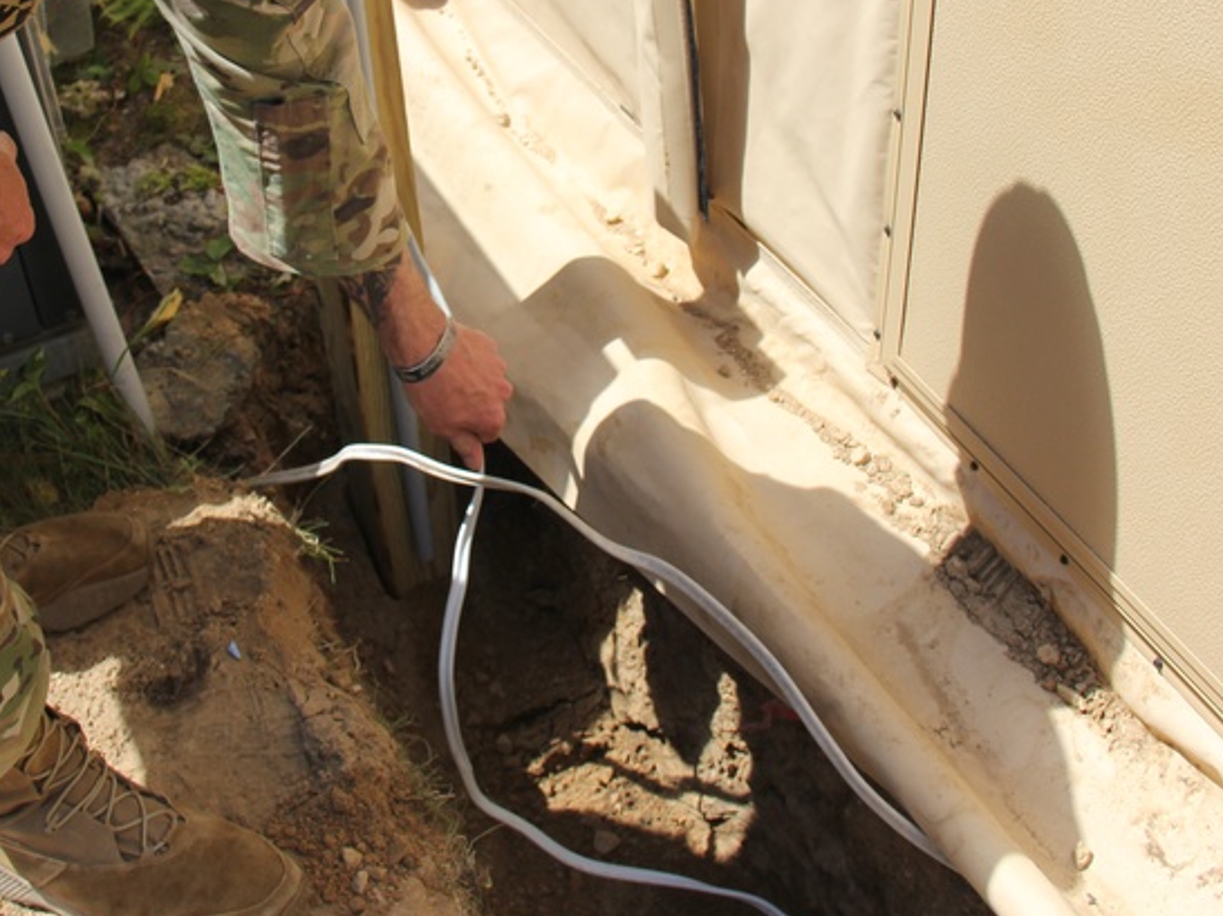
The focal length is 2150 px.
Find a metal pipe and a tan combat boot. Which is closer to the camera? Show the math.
Metal pipe: at (66, 222), depth ≈ 199.4 cm
Tan combat boot: at (119, 858), depth ≈ 170.6 cm
Comparison: 170.6 < 199.4
Answer: tan combat boot
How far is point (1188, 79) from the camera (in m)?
1.397
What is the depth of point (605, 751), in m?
2.248
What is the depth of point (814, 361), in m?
1.989
